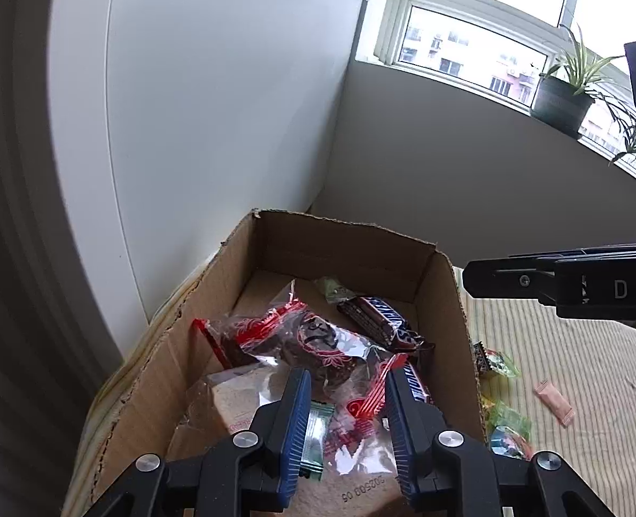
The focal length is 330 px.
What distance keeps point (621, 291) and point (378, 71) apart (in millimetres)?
682

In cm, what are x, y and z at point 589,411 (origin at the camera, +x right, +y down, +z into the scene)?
(25.3, 13.8, 20.4)

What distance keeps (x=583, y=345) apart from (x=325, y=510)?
0.344 m

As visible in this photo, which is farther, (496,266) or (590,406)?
(590,406)

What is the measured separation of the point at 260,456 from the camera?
0.231 ft

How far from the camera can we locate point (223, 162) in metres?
0.282

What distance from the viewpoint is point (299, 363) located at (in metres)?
0.165

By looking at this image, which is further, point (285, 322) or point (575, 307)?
point (285, 322)

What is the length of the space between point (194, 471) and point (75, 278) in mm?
133

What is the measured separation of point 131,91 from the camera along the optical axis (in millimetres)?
140

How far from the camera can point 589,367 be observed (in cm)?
24.8

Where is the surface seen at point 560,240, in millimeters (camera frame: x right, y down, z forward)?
(614, -61, 673)

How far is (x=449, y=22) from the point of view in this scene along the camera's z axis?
106.2 centimetres

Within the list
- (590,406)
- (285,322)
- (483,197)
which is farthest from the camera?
(483,197)

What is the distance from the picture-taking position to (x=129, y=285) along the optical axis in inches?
7.15

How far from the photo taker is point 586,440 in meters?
0.179

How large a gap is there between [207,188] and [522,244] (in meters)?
0.754

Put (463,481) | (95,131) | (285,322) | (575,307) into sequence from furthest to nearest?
(285,322) > (95,131) > (575,307) > (463,481)

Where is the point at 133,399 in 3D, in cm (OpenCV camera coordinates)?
(-8.6, 6.1, 12.3)

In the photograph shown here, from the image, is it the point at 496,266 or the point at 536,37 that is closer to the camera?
the point at 496,266

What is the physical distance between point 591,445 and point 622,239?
0.753 m

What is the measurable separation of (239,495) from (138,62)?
193 millimetres

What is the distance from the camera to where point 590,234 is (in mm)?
634
